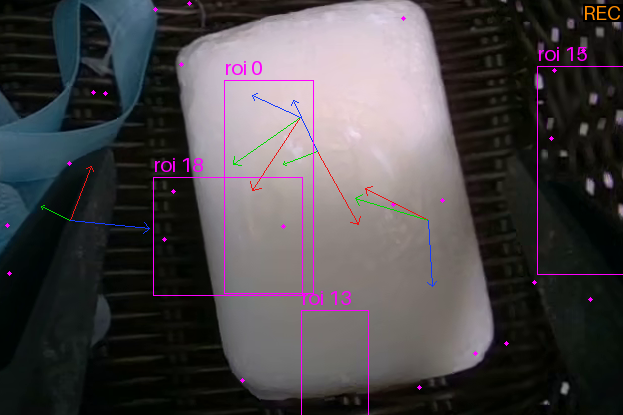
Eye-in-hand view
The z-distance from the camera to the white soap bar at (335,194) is 5.5 inches.
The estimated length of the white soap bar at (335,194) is 3.4 inches.
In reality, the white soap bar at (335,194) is 2.3 inches wide.
